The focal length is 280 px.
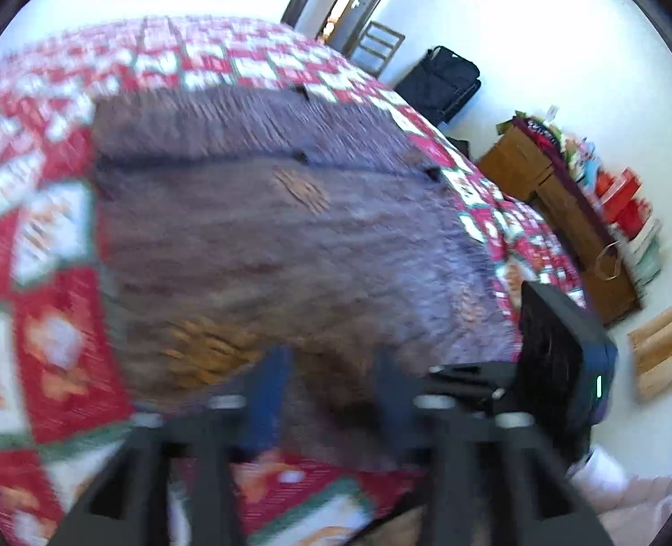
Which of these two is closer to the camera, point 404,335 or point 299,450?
point 299,450

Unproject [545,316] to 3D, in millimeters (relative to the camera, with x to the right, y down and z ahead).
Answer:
(116, 23, 118)

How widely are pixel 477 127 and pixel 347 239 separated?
2.001m

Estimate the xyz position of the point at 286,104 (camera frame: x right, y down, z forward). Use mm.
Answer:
(-66, -230, 320)

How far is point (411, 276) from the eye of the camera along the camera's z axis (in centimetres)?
25.2

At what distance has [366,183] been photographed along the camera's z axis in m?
0.291

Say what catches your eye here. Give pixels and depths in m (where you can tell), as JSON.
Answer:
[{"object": "doorway", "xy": [337, 6]}, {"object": "black suitcase", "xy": [440, 81], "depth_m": 1.587}]

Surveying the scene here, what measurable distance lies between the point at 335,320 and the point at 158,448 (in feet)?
0.488

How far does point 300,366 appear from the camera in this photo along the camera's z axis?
0.166 metres

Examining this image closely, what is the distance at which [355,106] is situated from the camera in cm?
38.9

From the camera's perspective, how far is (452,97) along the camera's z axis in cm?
155.7

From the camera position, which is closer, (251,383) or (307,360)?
(251,383)

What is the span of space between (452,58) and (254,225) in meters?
2.279

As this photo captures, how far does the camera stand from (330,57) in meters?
0.653

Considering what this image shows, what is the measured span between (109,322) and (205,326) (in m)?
0.061

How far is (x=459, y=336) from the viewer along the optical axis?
0.830 ft

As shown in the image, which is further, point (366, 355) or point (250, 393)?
point (366, 355)

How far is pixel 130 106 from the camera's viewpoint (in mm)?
190
